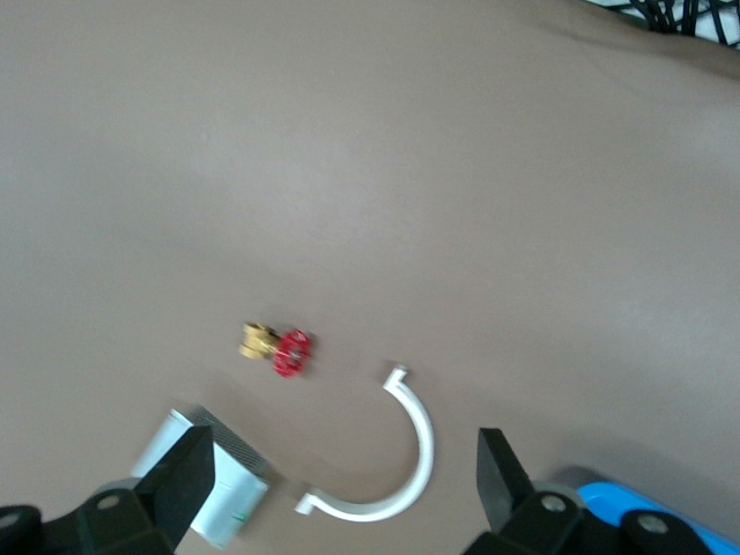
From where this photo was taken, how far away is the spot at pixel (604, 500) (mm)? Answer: 453 millimeters
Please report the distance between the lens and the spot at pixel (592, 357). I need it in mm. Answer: 454 millimeters
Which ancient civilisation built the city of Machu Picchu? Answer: Machu Picchu was built by the Inca civilisation.
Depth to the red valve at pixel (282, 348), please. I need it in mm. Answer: 463 millimeters
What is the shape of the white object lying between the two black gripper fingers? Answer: A curved C shape.
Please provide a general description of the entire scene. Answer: Several objects rest on a plain beige-grey surface, with black gripper fingers visible along the lower edge. A brass fitting with a red handwheel, a white curved piece and a pale box with a grey perforated side lie towards the lower part of the view. A blue object is partly hidden at the lower right, and dark strands appear against a pale background in the upper right corner.
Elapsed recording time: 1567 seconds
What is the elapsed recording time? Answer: 1567 seconds.
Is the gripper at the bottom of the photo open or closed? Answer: It is open.
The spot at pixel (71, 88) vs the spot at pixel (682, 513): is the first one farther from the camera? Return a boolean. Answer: true
